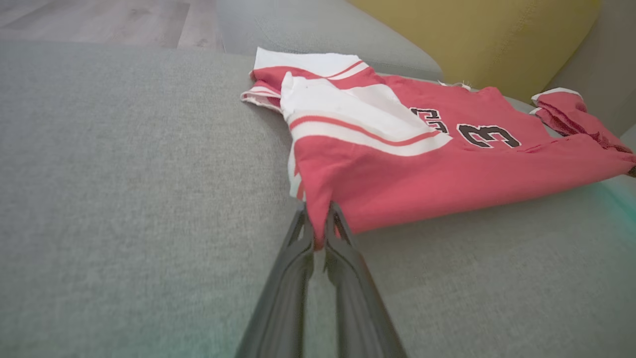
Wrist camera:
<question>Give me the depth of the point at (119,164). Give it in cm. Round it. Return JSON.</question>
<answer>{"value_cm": 14}</answer>
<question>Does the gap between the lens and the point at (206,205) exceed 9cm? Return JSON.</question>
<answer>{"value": true}</answer>
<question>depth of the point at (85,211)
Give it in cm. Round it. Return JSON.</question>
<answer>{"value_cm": 12}</answer>
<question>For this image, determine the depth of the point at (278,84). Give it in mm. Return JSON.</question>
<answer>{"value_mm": 222}</answer>
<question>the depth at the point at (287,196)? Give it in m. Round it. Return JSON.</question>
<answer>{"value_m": 0.15}</answer>
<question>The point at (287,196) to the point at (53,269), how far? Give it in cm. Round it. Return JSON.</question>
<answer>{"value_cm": 11}</answer>
